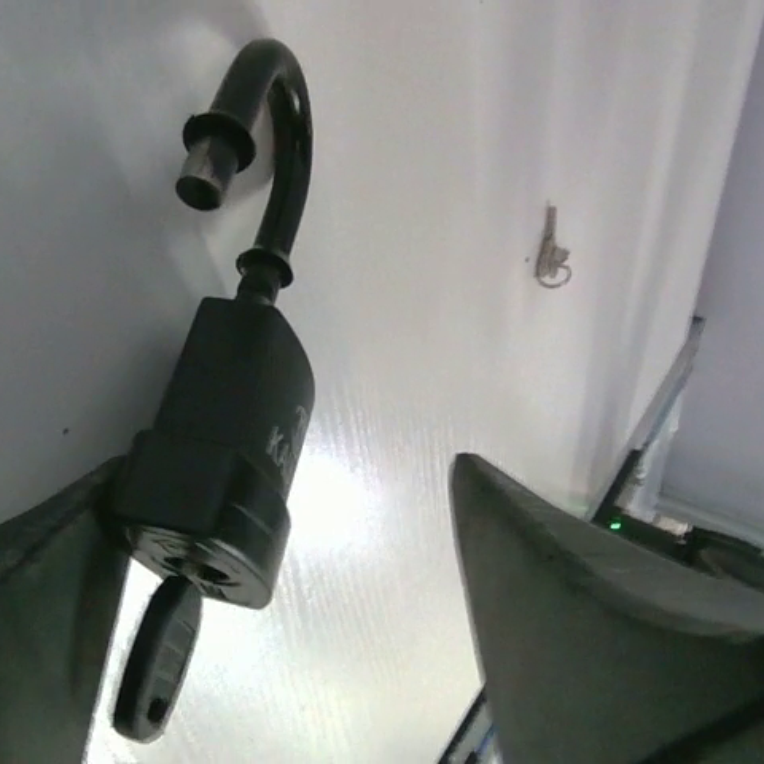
### If a horizontal line sweeps up the photo from its bottom edge, which would it touch first, the black-headed key at (155, 677) or the black padlock?
The black-headed key

### Would turning the camera left swing it toward or away from the black padlock?
Toward

### Sorting the image centre and the black padlock by x descending, which comes first, the object or the centre?
The centre

### Suppose the photo fades out column by column, beginning on the left. Is the black-headed key at (155, 677) gone before the middle of the picture?
Yes

